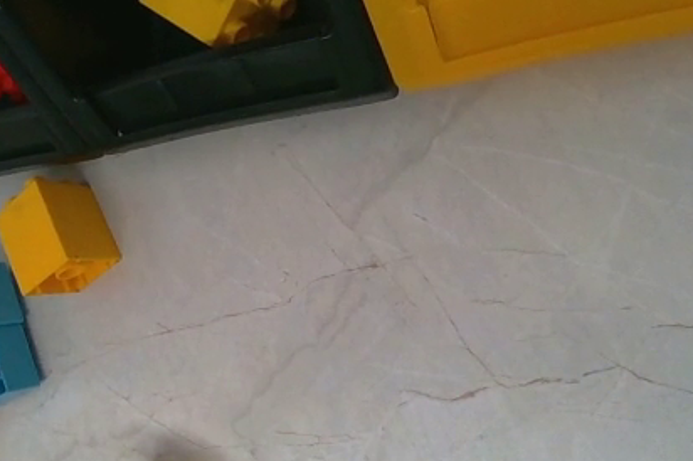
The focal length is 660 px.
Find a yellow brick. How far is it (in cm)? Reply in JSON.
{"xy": [54, 233], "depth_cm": 26.8}
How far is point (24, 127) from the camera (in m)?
0.260
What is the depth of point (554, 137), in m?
0.202
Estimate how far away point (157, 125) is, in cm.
23.6
